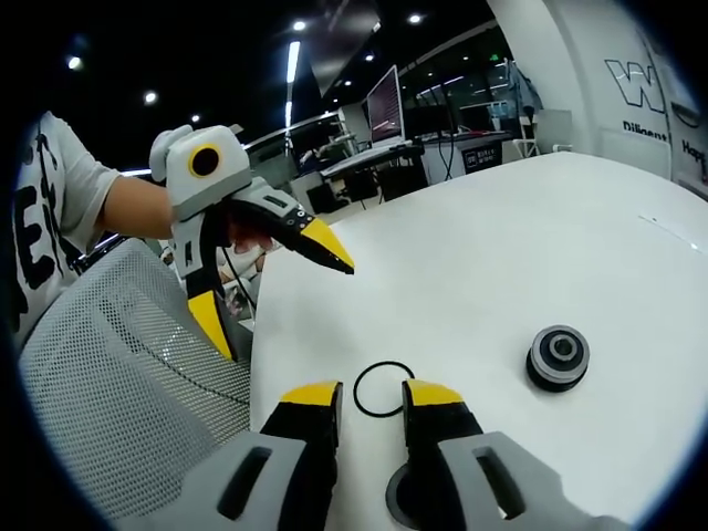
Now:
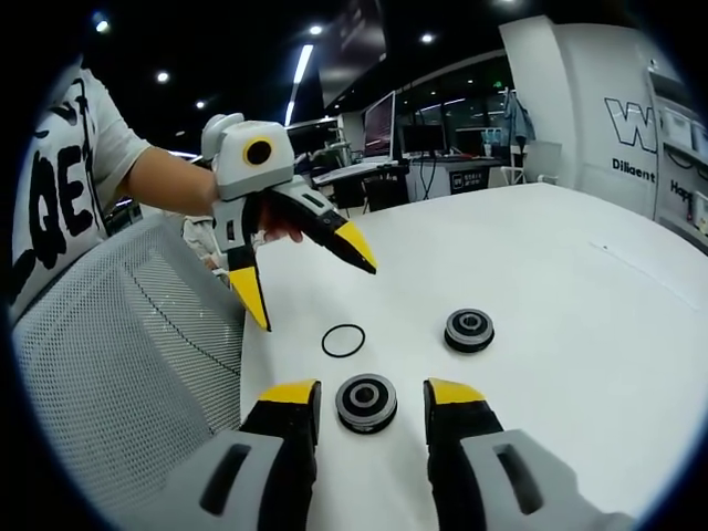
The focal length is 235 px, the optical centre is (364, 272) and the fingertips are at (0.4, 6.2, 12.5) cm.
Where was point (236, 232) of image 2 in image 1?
[194, 254]
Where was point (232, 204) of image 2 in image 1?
[190, 222]
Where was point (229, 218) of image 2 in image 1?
[187, 239]
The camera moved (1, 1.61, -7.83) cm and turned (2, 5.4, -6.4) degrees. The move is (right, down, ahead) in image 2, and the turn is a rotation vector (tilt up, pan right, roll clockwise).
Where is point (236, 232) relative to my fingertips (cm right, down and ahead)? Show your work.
Match in image 1: (194, 254)
Lens distortion: too large to triangulate
Depth by eye ≈ 16.9 cm
Right of the camera ≈ -10.4 cm
Down from the camera ≈ -3.2 cm
From the fingertips = (right, down, depth) − fingertips = (-10.4, -3.2, 16.9) − (0.4, 6.2, 12.5) = (-10.8, -9.4, 4.4) cm
Would closing now pinch that exact spot? no
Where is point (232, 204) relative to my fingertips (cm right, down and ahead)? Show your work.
Match in image 1: (190, 222)
Lens distortion: too large to triangulate
Depth by eye ≈ 18.4 cm
Right of the camera ≈ -12.0 cm
Down from the camera ≈ -6.2 cm
From the fingertips = (right, down, depth) − fingertips = (-12.0, -6.2, 18.4) − (0.4, 6.2, 12.5) = (-12.4, -12.4, 5.9) cm
Would closing now pinch that exact spot? no
